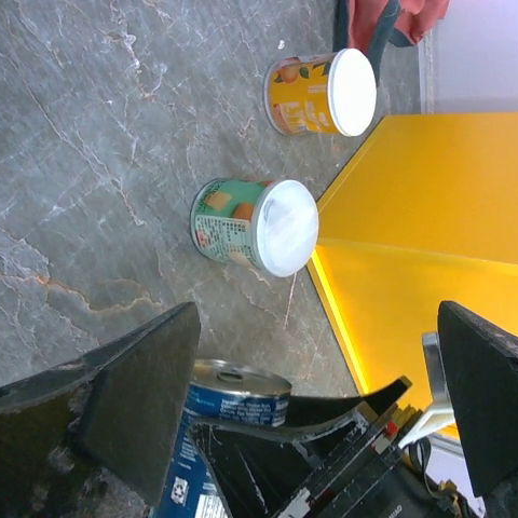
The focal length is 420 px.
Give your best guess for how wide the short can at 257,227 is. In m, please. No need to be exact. 0.06
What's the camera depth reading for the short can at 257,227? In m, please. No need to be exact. 0.27
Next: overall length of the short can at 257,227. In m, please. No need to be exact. 0.09
